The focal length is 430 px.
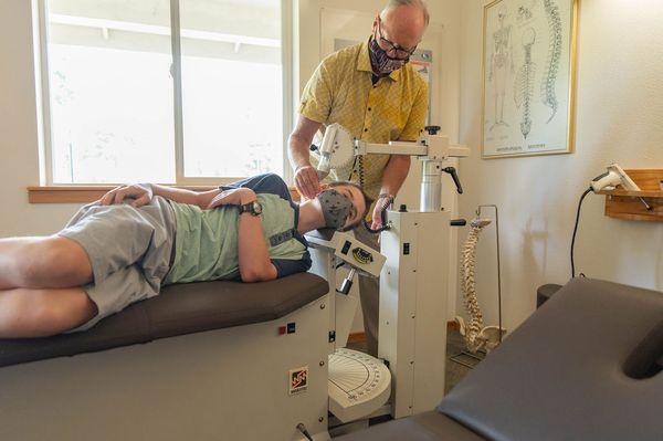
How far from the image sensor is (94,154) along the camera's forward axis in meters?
2.12

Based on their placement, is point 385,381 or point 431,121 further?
point 431,121

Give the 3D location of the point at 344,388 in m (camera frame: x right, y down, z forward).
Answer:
(0.04, 0.55, 1.42)

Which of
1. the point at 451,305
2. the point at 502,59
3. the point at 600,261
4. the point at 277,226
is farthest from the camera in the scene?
the point at 451,305

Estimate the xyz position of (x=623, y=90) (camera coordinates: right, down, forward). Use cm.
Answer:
(115, -51, 170)

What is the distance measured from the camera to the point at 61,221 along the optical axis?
1.95 m

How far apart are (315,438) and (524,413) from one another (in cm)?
72

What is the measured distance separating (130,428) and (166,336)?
0.90 feet

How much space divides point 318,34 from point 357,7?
0.94 feet

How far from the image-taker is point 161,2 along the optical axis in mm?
2164

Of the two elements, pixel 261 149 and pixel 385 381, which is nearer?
pixel 385 381

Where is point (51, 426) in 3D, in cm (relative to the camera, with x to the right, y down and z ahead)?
(-63, 46, 97)

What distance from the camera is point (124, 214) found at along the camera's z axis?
1.11m

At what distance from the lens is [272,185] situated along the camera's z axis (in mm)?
1583

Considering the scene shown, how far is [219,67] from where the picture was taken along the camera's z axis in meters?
2.31

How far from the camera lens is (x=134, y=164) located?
218 cm

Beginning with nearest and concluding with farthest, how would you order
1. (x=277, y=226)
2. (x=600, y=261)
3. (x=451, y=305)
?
(x=277, y=226)
(x=600, y=261)
(x=451, y=305)

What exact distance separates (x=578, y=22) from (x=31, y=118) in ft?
7.86

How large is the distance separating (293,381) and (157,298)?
1.53 feet

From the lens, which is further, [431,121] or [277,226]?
[431,121]

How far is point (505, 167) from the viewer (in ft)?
7.52

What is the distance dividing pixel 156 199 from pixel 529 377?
1.10 meters

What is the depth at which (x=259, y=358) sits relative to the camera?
1222 mm
